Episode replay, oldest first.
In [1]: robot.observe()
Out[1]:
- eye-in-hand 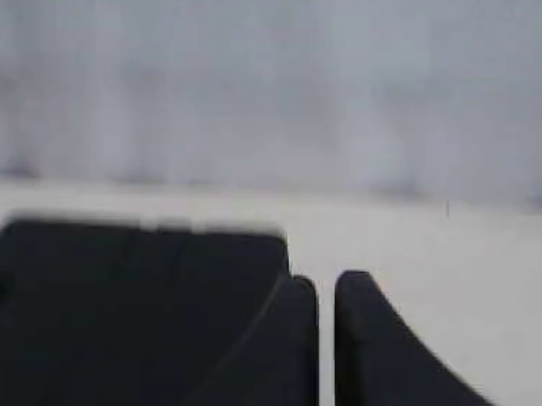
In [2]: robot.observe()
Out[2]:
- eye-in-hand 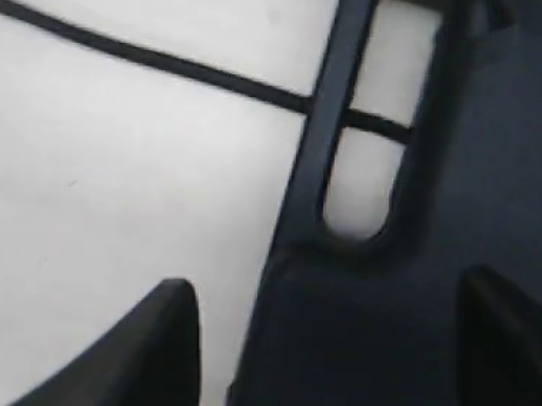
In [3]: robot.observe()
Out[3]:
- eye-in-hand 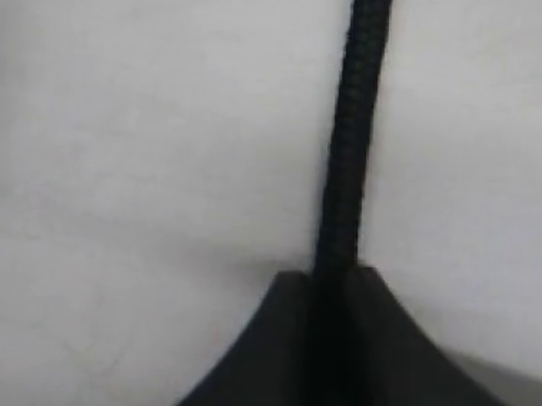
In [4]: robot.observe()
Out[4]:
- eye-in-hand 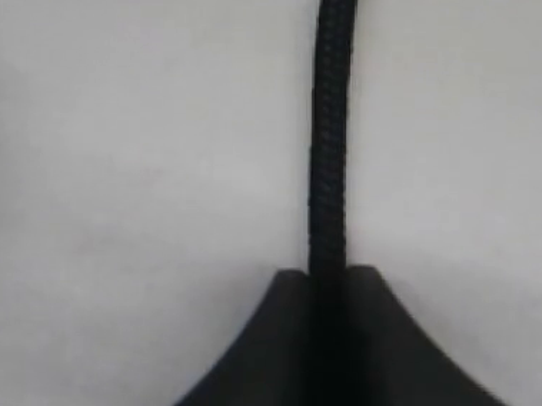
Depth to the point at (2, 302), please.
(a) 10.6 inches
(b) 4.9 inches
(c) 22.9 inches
b
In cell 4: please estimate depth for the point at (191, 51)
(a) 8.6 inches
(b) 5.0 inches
b
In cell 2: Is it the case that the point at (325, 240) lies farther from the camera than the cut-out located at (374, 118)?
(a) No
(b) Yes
a
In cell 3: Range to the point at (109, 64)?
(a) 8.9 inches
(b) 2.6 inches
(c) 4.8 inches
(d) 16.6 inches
c
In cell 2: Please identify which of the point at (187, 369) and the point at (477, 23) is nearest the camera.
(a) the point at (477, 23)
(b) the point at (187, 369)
b
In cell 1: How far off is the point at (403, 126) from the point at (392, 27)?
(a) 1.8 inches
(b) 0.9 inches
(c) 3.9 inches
c
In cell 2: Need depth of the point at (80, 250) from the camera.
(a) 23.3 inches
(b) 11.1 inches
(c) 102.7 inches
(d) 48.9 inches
b
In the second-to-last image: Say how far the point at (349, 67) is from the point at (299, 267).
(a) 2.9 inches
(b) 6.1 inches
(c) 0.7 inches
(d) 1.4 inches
d
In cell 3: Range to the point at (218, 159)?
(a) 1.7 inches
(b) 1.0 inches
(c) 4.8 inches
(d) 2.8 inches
c
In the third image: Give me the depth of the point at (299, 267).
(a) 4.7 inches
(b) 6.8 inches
a
